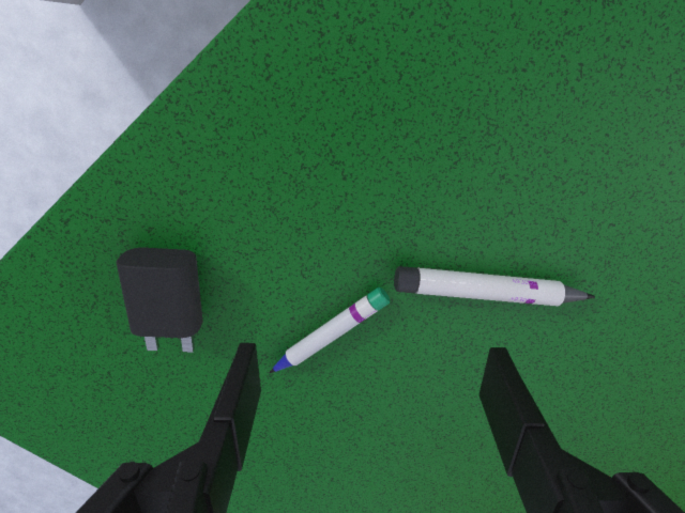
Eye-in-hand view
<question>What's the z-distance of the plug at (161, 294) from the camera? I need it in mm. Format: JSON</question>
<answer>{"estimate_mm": 229}</answer>
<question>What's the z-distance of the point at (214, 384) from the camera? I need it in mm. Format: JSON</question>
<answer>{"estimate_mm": 292}</answer>
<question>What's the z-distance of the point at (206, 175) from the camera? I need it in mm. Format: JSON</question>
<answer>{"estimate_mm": 221}</answer>
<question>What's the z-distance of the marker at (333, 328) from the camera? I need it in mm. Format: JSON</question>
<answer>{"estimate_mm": 258}</answer>
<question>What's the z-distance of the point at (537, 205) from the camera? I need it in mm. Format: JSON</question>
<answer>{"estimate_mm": 234}</answer>
